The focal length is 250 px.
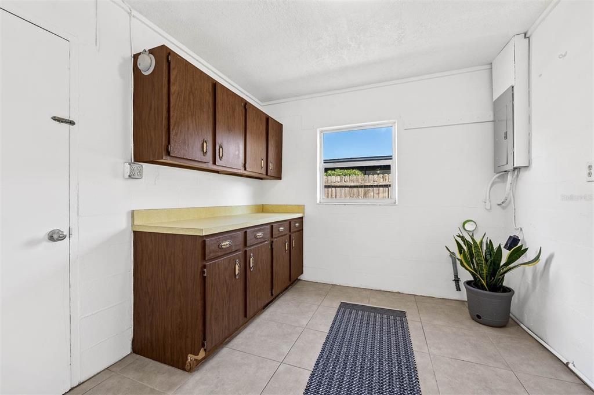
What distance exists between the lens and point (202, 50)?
2.42m

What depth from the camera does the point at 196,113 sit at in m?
2.01

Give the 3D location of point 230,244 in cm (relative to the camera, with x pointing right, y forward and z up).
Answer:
(-53, 194, -37)

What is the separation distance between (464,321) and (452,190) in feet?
4.49

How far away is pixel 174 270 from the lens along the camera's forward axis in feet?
5.57

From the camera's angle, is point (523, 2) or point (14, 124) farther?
point (523, 2)

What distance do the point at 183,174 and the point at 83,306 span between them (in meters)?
1.22

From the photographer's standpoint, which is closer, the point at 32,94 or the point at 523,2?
the point at 32,94

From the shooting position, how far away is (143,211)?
192 cm

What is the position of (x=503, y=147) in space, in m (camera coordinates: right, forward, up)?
(2.02, 2.41, 0.49)

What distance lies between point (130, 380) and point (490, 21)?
376cm

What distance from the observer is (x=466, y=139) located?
2777mm

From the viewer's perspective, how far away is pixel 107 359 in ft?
5.55

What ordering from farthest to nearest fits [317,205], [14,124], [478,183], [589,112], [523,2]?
1. [317,205]
2. [478,183]
3. [523,2]
4. [589,112]
5. [14,124]

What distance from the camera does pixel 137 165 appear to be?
1861 millimetres

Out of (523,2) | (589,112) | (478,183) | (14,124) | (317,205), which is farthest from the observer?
(317,205)

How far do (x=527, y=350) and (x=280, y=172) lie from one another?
3030 millimetres

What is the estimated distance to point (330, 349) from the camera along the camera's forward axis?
1886mm

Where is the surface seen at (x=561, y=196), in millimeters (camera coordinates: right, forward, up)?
(1920, 1788, 11)

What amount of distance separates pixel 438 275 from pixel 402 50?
2480mm

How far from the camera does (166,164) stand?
2082mm

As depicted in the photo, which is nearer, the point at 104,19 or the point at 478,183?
the point at 104,19

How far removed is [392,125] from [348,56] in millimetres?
1056
